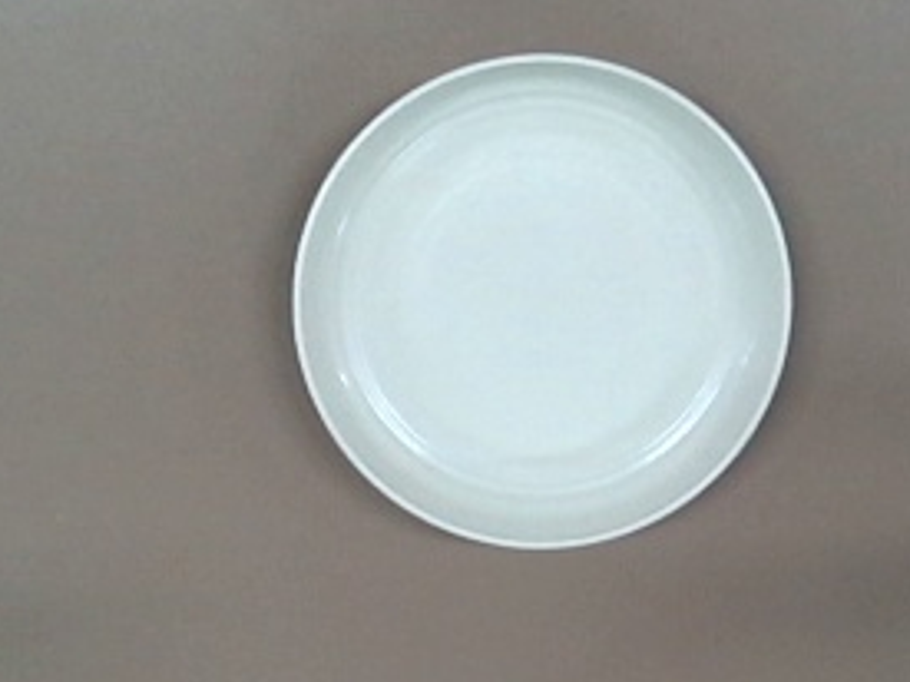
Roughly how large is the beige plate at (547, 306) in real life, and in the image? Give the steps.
Physical size ≈ 19.9 cm
Edges: (292, 302), (792, 302)
Size in pixels = 792 − 292 = 500 px
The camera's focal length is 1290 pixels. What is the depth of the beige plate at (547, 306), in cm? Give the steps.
Distance = focal length × physical size ÷ size in pixels = 1290 × 19.9 ÷ 500 = 51.3 cm
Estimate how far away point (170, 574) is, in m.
0.566
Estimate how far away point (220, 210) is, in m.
0.523
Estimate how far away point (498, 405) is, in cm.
54.0
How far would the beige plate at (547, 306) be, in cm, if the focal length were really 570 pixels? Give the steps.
Distance = focal length × physical size ÷ size in pixels = 570 × 19.9 ÷ 500 = 22.7 cm
